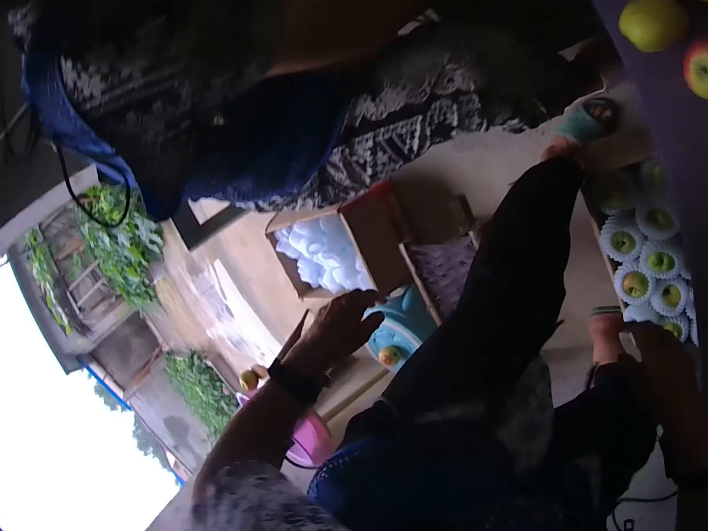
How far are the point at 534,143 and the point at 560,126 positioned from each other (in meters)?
0.080

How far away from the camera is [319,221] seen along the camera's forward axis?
109.0cm

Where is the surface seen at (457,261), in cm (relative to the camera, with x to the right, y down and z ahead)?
(21.6, -0.9, 72.1)

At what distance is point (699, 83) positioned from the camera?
173 mm

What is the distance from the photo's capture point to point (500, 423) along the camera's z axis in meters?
0.316

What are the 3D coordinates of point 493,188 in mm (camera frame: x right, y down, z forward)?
(363, -209, 876)

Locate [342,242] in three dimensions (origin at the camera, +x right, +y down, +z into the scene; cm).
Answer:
(-3.6, -7.3, 113.7)

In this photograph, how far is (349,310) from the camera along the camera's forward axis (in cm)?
44.2

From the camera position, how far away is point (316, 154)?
463mm

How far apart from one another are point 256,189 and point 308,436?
895mm

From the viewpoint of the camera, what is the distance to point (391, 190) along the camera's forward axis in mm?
1059

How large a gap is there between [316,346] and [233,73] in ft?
1.007

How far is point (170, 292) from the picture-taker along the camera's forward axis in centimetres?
456.8

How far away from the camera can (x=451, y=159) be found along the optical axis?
908mm

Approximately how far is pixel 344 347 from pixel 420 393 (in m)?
0.123

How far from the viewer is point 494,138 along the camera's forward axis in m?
0.819
